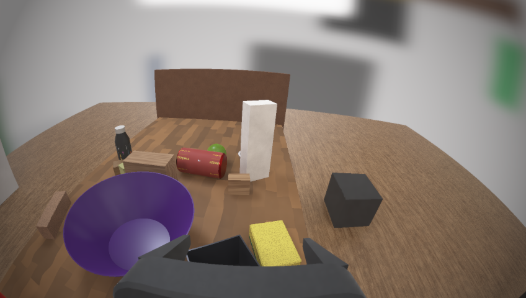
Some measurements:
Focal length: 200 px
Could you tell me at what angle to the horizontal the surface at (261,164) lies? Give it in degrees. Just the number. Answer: 90
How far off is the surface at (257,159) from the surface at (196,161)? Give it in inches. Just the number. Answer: 5.9
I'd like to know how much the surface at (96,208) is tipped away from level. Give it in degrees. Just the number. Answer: 55
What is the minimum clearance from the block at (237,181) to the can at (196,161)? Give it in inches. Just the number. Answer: 1.1
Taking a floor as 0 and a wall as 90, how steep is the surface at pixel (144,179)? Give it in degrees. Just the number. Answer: 58
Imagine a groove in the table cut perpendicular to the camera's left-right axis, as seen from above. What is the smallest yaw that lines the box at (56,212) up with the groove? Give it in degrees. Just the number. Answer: 23
